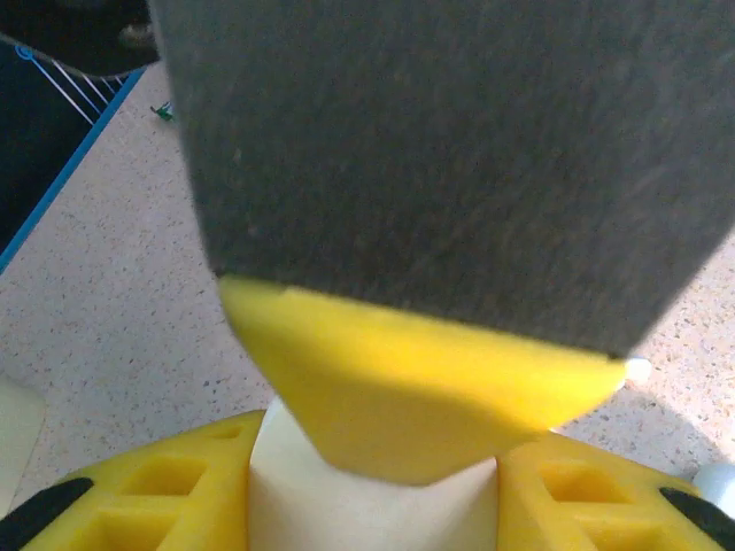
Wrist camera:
Q1. Estimate depth: the spot at pixel x=581, y=200. Report lengths in mm. Roughly is fine. Return JSON.
A1. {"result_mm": 33}

Q2. I need the actual distance from the spot at pixel x=581, y=200 to the spot at pixel x=13, y=370, not the on-screen one. Report lengths in mm. Roughly is fine. Return JSON.
A2. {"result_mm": 444}

Q3. What distance is the spot at pixel x=13, y=370 from the camera at, in mm? Roughly is fine. Return JSON.
A3. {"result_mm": 352}

Q4. Estimate depth: the spot at pixel x=573, y=494. Report lengths in mm. Roughly is fine. Return JSON.
A4. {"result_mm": 68}

Q5. i need the depth for the spot at pixel x=489, y=164
Report lengths in mm. Roughly is fine. Return JSON.
A5. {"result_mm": 34}

Q6. Compared with the spot at pixel x=642, y=370, is the spot at pixel x=446, y=522 closer to the camera? Return JSON.
A6. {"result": true}

Q7. At what distance from the camera does the spot at pixel x=82, y=88 appear, in mm? Roughly is fine. Return JSON.
A7. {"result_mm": 519}

Q8. Distance of the spot at pixel x=489, y=164 relative to the spot at pixel x=642, y=370, in mm? Roughly is fine. Return JSON.
A8. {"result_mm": 277}

